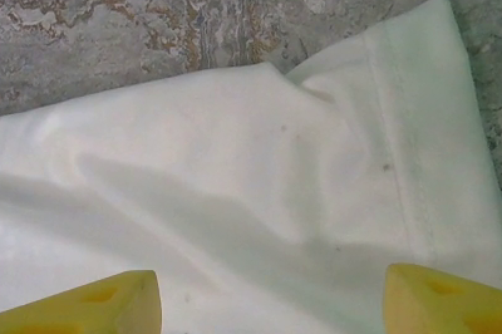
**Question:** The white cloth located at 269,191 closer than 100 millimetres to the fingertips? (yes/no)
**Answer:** Yes.

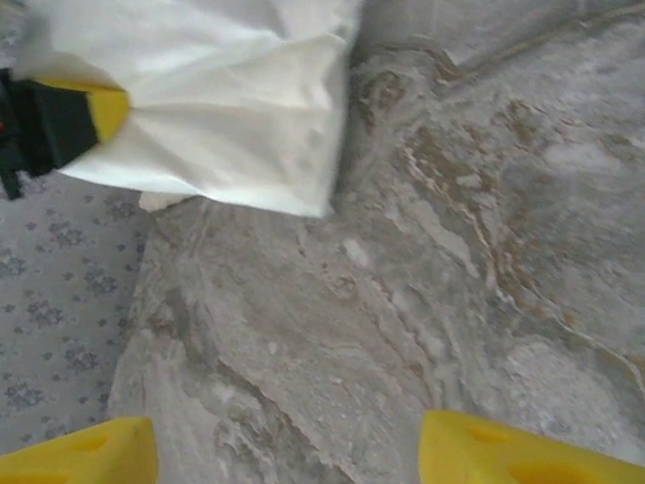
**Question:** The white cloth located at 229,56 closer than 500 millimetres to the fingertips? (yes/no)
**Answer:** Yes.

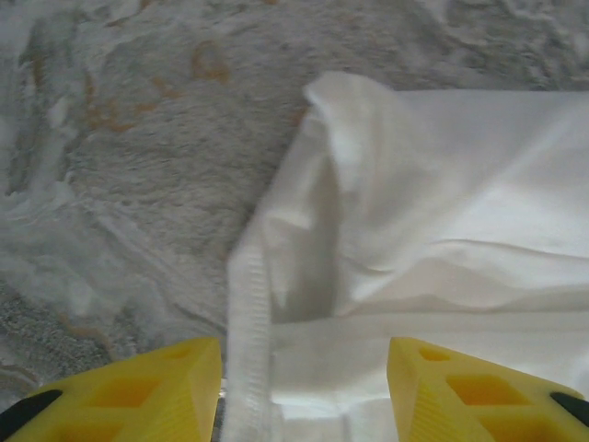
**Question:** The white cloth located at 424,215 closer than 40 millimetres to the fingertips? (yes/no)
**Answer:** No.

